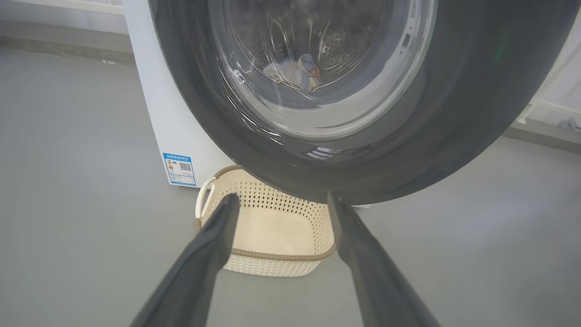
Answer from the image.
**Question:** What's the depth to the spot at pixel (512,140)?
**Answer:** approx. 124.7 cm

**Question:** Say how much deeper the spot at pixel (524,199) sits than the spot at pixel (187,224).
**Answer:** approx. 30.6 cm

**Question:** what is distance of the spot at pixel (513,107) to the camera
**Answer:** approx. 18.5 cm

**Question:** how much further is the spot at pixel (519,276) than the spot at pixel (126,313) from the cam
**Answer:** approx. 18.2 cm

